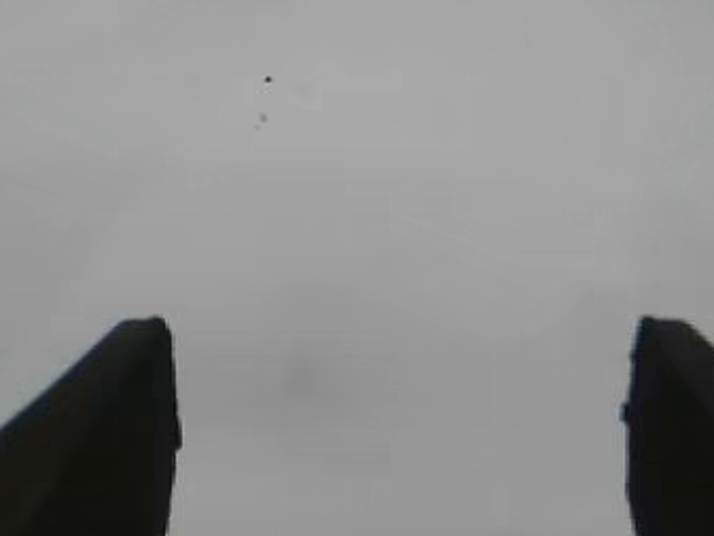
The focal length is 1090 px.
What distance separates the surface at (157, 344) from the camera?
around 11.5cm
Compare the surface at (234, 517) with the surface at (704, 450): which one is closer to the camera?
the surface at (704, 450)
What distance is there between the surface at (234, 517) and the surface at (704, 450)?
around 25.7cm
Find the distance between the surface at (369, 7) and the surface at (695, 155).
around 14.3cm
